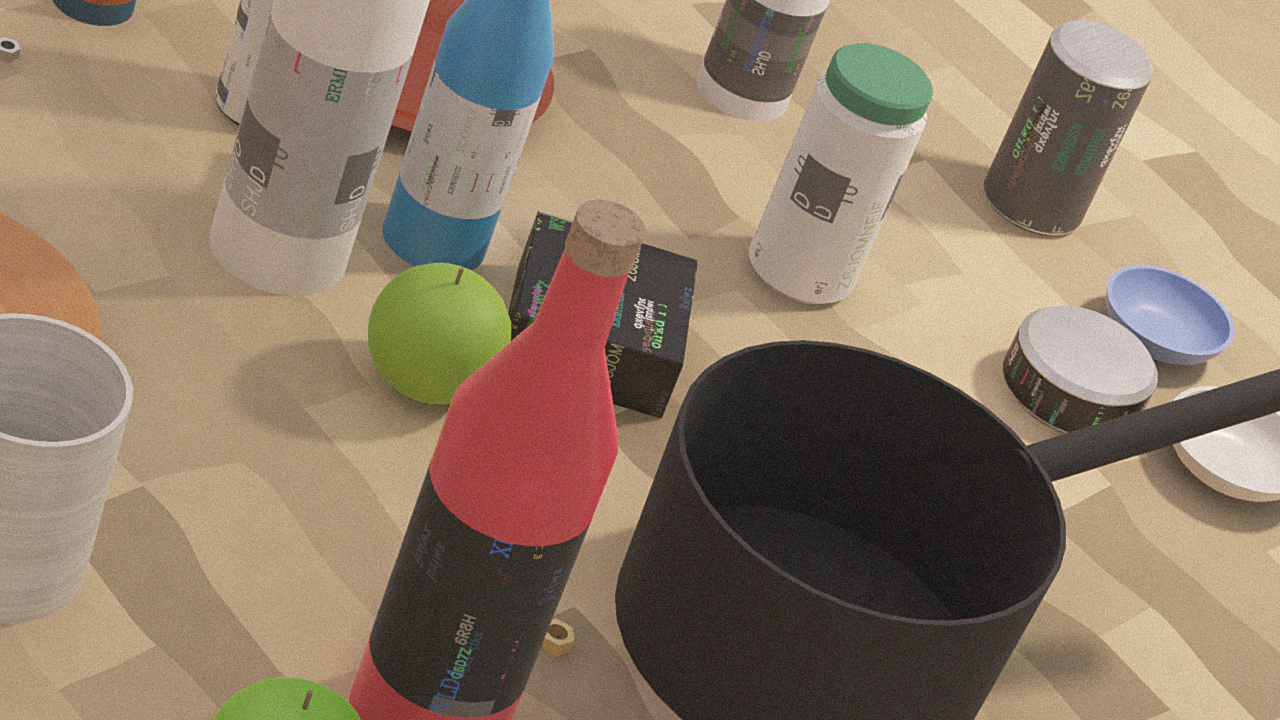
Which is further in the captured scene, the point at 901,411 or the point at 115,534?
the point at 901,411

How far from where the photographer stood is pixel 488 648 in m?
1.43

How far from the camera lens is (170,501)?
156.8 centimetres

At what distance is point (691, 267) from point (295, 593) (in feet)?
1.13

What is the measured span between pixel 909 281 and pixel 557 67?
256 mm

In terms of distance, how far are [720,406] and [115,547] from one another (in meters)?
0.31

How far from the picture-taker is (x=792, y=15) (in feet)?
6.34

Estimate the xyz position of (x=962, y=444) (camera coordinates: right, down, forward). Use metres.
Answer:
(0.165, 0.043, 1.643)

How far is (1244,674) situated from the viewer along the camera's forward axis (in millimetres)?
1714

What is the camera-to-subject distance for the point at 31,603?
1471 mm

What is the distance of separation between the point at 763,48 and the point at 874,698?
0.56 m

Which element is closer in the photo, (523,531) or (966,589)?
(523,531)

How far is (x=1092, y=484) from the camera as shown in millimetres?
1803

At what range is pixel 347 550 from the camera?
157.9 cm

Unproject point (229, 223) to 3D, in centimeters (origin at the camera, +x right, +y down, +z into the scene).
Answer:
(-21.8, -7.3, 170.4)

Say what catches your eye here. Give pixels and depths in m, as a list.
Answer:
- can (1067, 127): 1.928 m

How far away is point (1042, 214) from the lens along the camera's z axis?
1.97m

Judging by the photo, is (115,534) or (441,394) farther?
(441,394)
